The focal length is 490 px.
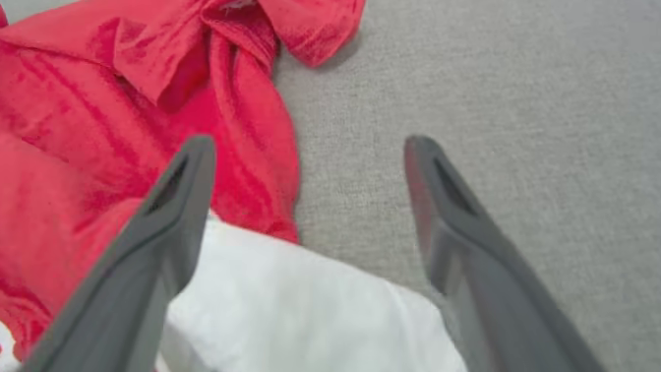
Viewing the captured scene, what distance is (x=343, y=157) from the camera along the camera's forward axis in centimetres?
23.1

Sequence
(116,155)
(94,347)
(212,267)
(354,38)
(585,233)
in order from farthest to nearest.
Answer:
(354,38), (116,155), (585,233), (212,267), (94,347)

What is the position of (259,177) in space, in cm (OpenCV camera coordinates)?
(-3.1, -0.4, 20.9)

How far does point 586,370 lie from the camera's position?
66mm

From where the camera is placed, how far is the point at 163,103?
24.3 cm

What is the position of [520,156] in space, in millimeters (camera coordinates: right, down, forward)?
(87, -14, 226)

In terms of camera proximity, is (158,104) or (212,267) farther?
(158,104)

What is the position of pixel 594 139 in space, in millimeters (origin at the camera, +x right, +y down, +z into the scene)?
(123, -22, 229)

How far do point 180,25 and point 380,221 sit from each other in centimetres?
14.7

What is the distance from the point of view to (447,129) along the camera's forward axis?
238 millimetres

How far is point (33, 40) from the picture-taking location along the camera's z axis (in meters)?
0.273

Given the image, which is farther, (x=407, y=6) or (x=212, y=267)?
(x=407, y=6)

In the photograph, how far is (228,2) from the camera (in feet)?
0.826

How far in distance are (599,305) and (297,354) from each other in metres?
0.116

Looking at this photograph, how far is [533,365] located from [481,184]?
0.159 metres

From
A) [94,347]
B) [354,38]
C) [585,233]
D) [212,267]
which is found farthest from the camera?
[354,38]

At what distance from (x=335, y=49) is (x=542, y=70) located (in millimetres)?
111

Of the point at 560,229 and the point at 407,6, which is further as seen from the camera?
the point at 407,6

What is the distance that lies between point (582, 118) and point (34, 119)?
29.0 centimetres

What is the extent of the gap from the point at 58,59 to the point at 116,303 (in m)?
0.254

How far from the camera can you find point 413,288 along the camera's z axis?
0.198 meters

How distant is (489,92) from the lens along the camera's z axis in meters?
0.250

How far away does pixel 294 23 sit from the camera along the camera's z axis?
0.247m
